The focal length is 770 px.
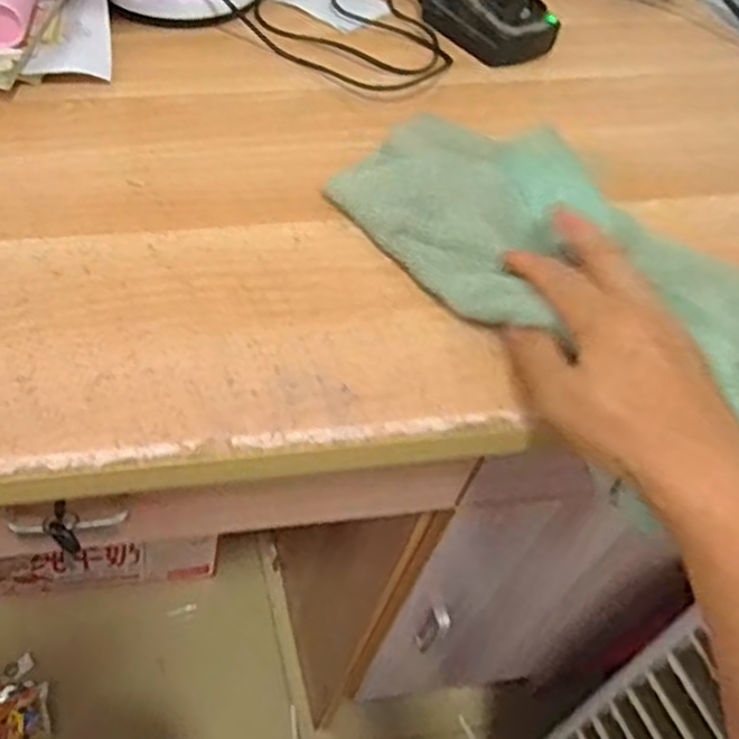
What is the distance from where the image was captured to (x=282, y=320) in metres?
0.422

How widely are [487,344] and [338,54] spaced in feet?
1.032

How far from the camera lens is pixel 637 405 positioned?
37.0 centimetres

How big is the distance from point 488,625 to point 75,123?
56.1 cm

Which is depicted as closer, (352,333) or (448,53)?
(352,333)

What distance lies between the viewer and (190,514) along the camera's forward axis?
0.464 m

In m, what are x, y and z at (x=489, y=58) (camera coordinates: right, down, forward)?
(0.089, -0.252, 0.635)

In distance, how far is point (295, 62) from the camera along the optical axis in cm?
60.2

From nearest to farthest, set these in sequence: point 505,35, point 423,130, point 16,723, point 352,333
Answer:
point 352,333
point 423,130
point 505,35
point 16,723

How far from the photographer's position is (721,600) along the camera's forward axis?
0.342 m

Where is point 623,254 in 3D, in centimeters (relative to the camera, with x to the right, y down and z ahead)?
(12.2, -6.2, 42.7)

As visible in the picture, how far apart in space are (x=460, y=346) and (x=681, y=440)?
0.380 feet

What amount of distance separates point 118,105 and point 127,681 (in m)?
0.733

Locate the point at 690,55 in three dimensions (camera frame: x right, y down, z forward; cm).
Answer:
(25.7, -26.8, 70.2)

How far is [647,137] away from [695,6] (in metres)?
0.243

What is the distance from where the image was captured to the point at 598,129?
0.603 metres

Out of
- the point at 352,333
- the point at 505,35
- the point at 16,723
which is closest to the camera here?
the point at 352,333

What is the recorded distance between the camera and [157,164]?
0.490 meters

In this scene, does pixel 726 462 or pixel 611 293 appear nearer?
pixel 726 462

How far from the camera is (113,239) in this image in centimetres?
43.2

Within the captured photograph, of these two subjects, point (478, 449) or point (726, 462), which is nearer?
point (726, 462)

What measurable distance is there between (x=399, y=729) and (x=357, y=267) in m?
0.726

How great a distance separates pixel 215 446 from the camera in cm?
36.2
